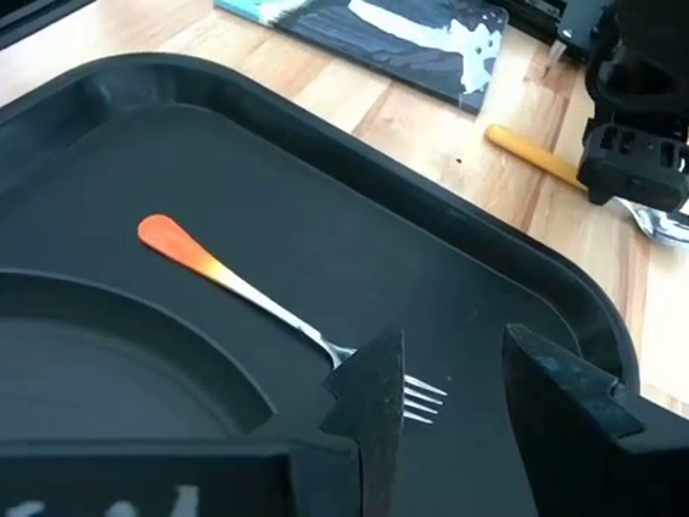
- Find the offset of the tray near (151, 134) from the fingertip point, expressed in the gripper frame. Report lengths in inches.
- 6.4 in left, then 1.2 in up, then 7.0 in forward
- Figure out the three-component gripper-frame offset to the orange handle near (547, 160). Report lengths in inches.
- 3.5 in right, then 0.2 in up, then 10.4 in forward
- What's the along-axis gap between the gripper tips and the spoon near (673, 229) in inches?
- roughly 9.5 in
- The fork near (161, 231) sits on which side of the fingers, left or right?
- left
- Looking at the image, does the spoon near (673, 229) sit to the right of the end effector? (yes/no)
- yes
- how far forward must the claw go to be level with the fork near (161, 231)
Report lengths in inches.
- roughly 5.1 in
